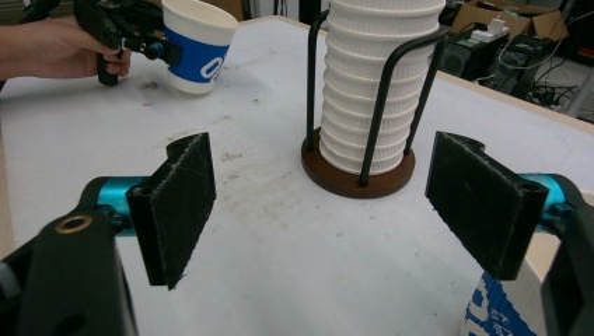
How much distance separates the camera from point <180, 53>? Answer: Roughly 34.3 cm
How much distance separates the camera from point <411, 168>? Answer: Roughly 27.2 cm
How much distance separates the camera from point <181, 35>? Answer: Roughly 33.2 cm
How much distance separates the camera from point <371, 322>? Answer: Roughly 18.1 cm
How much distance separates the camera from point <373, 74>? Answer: Roughly 20.7 cm
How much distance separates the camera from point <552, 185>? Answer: Roughly 7.5 cm
